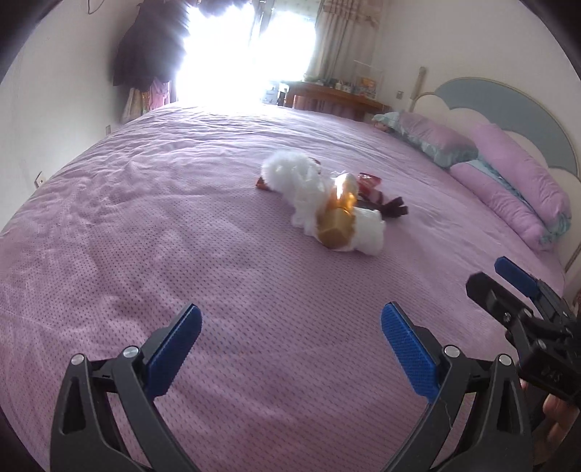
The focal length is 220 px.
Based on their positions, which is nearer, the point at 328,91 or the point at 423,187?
the point at 423,187

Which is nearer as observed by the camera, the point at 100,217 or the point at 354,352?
the point at 354,352

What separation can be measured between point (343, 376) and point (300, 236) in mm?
159

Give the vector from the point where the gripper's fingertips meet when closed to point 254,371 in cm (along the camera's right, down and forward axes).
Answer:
(-2.5, 5.4, 0.3)

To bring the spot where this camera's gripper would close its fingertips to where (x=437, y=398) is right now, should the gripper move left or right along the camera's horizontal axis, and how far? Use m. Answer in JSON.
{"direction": "right", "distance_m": 0.042}

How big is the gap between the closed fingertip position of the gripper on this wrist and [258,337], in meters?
0.049

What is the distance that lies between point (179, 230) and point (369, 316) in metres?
0.213

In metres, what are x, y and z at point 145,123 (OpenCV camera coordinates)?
(-0.521, -0.422, 0.583)

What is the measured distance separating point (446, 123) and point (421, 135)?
51.7 centimetres

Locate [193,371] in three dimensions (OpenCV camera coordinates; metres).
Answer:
(-0.066, 0.088, 0.123)

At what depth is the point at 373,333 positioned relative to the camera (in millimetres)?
174

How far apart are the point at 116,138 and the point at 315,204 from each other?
633 millimetres

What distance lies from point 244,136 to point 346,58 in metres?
2.300

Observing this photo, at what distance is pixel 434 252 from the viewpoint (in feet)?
0.973

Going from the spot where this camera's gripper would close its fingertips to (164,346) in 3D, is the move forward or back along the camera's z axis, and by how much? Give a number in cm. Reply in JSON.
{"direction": "back", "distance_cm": 6.2}

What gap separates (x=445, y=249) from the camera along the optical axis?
1.035ft

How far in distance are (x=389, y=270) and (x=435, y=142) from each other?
1.167 m

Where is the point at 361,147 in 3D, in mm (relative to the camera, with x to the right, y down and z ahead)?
(257, -350, 741)

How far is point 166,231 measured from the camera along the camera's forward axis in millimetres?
219

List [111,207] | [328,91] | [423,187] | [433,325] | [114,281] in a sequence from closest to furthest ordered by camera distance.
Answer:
[114,281] < [433,325] < [111,207] < [423,187] < [328,91]

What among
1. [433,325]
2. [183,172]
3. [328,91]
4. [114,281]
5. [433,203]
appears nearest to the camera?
[114,281]

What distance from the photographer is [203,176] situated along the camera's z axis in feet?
1.052

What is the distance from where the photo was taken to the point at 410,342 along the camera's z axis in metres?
0.077

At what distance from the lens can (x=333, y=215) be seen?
23.5 centimetres

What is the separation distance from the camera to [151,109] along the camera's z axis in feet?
4.870

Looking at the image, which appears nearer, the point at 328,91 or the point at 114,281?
the point at 114,281

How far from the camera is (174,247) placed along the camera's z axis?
7.93 inches
